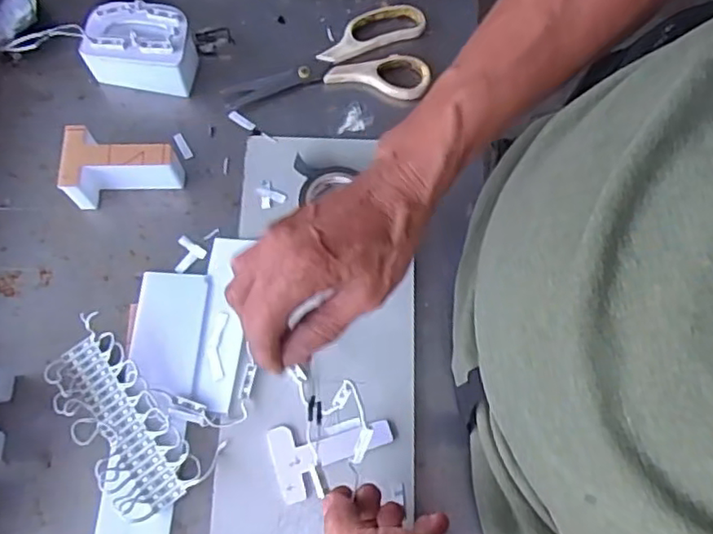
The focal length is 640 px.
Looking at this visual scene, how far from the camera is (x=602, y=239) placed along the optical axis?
0.253 m

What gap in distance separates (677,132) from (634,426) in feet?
0.386

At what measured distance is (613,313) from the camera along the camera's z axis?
0.838 ft

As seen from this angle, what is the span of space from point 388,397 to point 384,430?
0.94 inches

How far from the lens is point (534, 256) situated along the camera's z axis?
29.1 centimetres

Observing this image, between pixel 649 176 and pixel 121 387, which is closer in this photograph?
pixel 649 176

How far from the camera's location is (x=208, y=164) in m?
0.533

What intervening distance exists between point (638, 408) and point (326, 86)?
15.73 inches

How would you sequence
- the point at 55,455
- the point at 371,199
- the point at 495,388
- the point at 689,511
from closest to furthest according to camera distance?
1. the point at 689,511
2. the point at 495,388
3. the point at 371,199
4. the point at 55,455

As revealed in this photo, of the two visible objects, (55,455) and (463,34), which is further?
(463,34)

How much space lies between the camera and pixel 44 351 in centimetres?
47.7

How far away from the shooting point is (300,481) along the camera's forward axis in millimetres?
441

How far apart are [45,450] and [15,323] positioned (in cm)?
9.9

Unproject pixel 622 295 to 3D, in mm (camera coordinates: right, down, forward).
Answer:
(106, 11, 254)

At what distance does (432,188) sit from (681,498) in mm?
196

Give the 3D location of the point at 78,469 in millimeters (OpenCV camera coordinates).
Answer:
(-195, 142, 447)

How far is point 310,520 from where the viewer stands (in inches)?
17.14

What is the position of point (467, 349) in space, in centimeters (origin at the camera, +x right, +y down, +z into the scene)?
(6.8, 5.1, 39.3)

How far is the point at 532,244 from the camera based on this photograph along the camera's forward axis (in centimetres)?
29.3

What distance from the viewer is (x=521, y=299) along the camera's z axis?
0.298 meters

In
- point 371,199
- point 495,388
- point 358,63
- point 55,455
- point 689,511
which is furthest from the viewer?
point 358,63

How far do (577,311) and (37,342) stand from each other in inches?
15.70

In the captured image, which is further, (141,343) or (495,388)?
(141,343)
